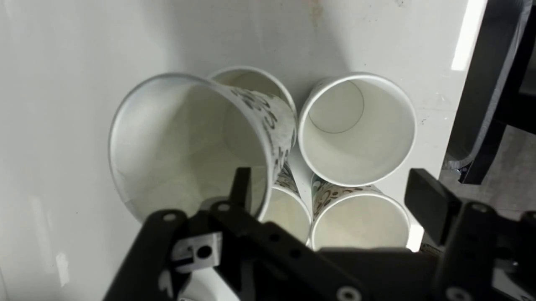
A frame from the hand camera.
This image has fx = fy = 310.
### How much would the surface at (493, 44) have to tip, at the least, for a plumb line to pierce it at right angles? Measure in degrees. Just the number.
73

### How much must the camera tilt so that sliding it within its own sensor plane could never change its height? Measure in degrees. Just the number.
18

